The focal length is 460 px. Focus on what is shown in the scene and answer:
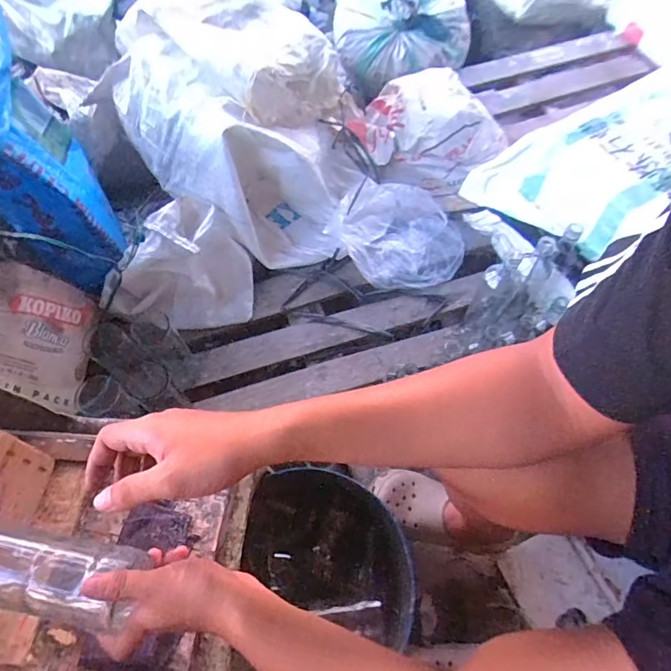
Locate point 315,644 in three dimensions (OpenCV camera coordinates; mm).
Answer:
(-16, 247, 367)

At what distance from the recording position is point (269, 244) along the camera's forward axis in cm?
112.9

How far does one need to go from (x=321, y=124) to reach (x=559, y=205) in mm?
647

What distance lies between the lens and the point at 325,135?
3.933 ft

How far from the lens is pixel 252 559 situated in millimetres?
685

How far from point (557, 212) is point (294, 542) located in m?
0.77

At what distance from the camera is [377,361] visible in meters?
1.02

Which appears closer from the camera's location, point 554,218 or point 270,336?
point 554,218

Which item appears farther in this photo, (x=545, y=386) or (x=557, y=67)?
(x=557, y=67)

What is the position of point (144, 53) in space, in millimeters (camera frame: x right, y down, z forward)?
(-453, -670, 1088)

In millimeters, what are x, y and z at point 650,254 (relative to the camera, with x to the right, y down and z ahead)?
(219, -56, 318)

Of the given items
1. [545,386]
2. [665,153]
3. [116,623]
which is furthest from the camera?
[665,153]

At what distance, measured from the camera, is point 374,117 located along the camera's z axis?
1289 mm

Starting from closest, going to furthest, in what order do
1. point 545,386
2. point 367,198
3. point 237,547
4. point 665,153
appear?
point 545,386, point 237,547, point 665,153, point 367,198

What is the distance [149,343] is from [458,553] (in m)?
0.73

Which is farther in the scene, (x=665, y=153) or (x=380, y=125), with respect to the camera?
(x=380, y=125)

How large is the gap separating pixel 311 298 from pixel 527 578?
737 mm

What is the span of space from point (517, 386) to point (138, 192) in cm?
123.7

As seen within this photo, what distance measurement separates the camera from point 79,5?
1.52 m

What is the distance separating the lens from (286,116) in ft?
3.61

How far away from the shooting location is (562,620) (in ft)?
2.81

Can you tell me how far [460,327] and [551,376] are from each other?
2.283 feet

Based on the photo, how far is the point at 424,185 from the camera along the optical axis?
1.25m
